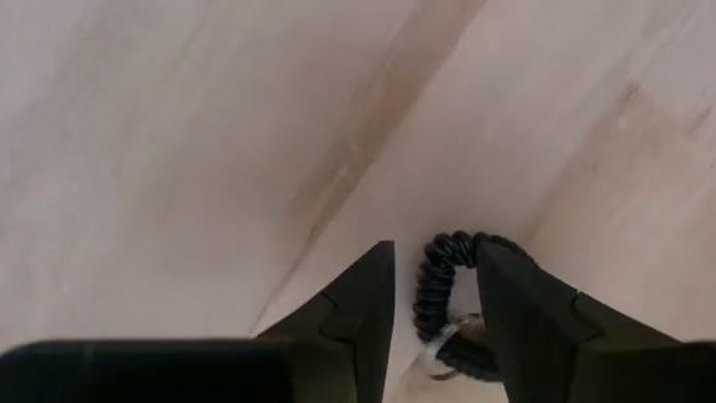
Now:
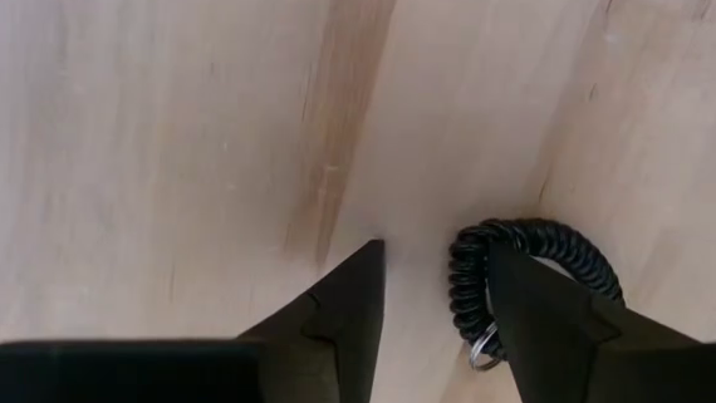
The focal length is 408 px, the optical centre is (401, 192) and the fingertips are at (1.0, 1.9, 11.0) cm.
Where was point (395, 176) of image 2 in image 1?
[408, 180]
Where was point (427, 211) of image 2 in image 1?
[425, 218]
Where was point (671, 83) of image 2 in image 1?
[657, 176]
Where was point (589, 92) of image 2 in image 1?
[592, 165]
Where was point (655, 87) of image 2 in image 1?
[645, 176]
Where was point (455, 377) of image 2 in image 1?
[403, 383]
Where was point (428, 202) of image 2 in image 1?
[429, 211]
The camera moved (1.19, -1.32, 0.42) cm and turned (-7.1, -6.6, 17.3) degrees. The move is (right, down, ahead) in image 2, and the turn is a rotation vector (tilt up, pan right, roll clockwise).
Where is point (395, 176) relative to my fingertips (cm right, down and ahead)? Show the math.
In image 1: (408, 180)
Lens distortion: small
Without the rotation = (408, 180) rotated by (7.1, 6.6, -17.3) degrees = (443, 121)
Parallax in y = 121 - 176 = -55 px
Pixels from centre = 121 - 192 = -71 px
Depth = (focal length * move down - pixels from centre * move ahead) / parallax = (408 * (-1.32) - (-71) * 0.42) / (-55) = (-538.56 - (-29.82)) / (-55) = -508.74 / (-55) = 9.2 cm
Right of the camera = (x - centre x) * depth / focal length = (395 - 401) * 9.2 / 408 = -0.1 cm
Down from the camera = (y - centre y) * depth / focal length = (176 - 192) * 9.2 / 408 = -0.4 cm
Offset = (right, down, depth) - fingertips = (-0.1, -0.4, 9.2) - (1.0, 1.9, 11.0) = (-1.1, -2.3, -1.8) cm
Would closing now pinch that exact spot? no
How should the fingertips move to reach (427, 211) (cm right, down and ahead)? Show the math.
In image 1: (425, 218)
Lens distortion: small
Without the rotation = (425, 218) rotated by (7.1, 6.6, -17.3) degrees = (471, 153)
Parallax in y = 153 - 211 = -58 px
Pixels from centre = 153 - 192 = -39 px
Depth = (focal length * move down - pixels from centre * move ahead) / parallax = (408 * (-1.32) - (-39) * 0.42) / (-58) = (-538.56 - (-16.38)) / (-58) = -522.18 / (-58) = 9.0 cm
Right of the camera = (x - centre x) * depth / focal length = (427 - 401) * 9.0 / 408 = 0.6 cm
Down from the camera = (y - centre y) * depth / focal length = (211 - 192) * 9.0 / 408 = 0.4 cm
Offset = (right, down, depth) - fingertips = (0.6, 0.4, 9.0) - (1.0, 1.9, 11.0) = (-0.4, -1.5, -2.0) cm
Would closing now pinch that exact spot? no
